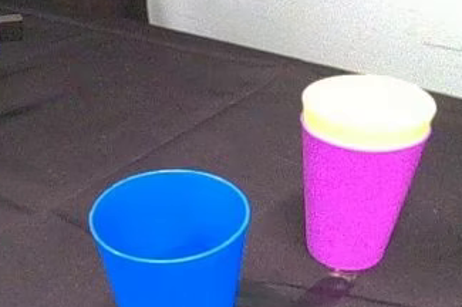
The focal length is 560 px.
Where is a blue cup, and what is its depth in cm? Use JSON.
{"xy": [169, 229], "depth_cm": 26.3}
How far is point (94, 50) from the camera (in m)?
0.627
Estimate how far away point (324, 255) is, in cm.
31.3
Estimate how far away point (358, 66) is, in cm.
82.4
